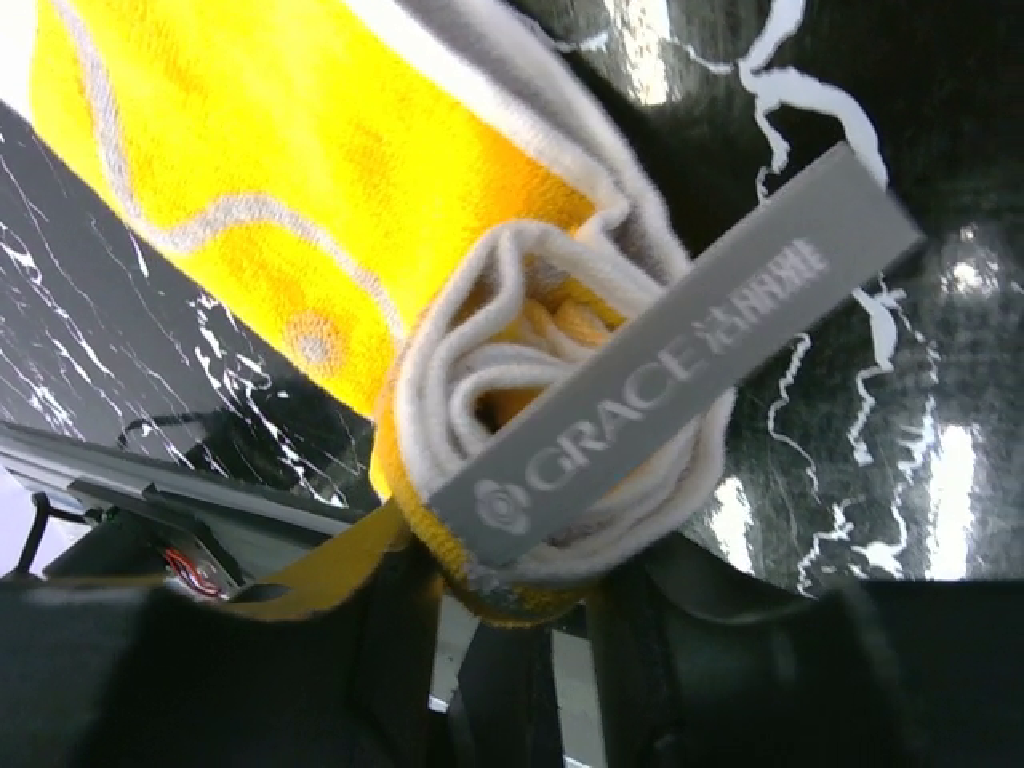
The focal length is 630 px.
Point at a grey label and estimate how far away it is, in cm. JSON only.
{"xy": [671, 370], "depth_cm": 8.8}
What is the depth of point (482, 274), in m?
0.11
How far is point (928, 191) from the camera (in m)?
0.10
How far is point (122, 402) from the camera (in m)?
0.34
